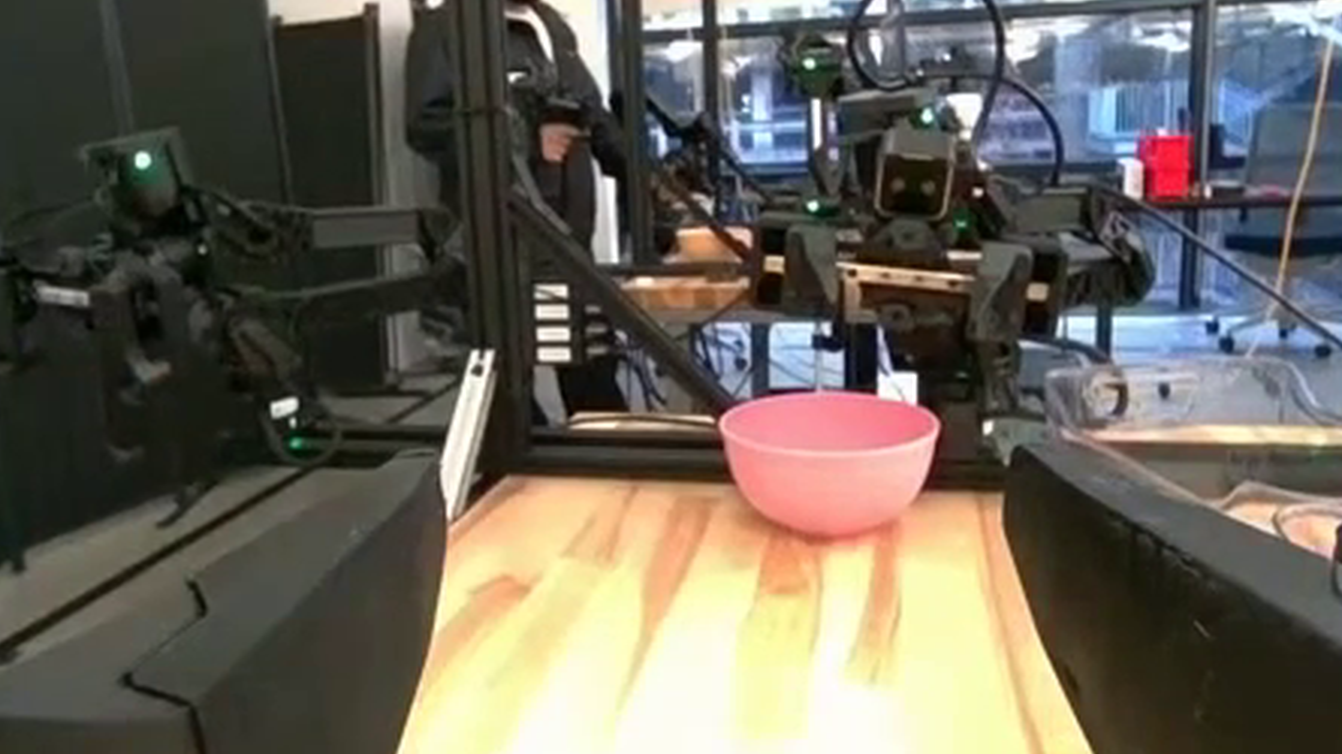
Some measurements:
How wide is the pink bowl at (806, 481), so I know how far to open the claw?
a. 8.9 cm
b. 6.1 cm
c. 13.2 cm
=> c
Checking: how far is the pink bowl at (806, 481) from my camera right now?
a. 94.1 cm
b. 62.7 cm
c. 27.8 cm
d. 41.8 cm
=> b
